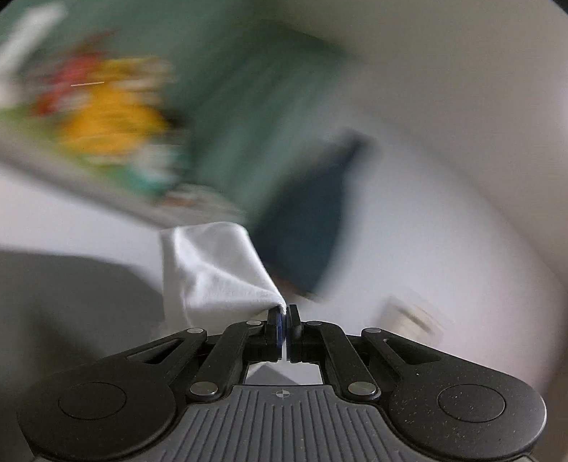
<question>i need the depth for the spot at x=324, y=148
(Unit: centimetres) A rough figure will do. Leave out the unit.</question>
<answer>159</answer>
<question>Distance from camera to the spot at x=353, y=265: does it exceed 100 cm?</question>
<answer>Yes</answer>
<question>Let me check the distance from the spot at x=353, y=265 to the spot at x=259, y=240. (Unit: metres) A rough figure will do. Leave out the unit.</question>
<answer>0.68</answer>
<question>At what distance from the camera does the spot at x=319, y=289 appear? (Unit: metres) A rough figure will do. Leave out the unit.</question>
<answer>1.39</answer>
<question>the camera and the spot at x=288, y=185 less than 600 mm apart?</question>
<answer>No</answer>
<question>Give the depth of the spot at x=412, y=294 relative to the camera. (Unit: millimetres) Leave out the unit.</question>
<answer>1604</answer>
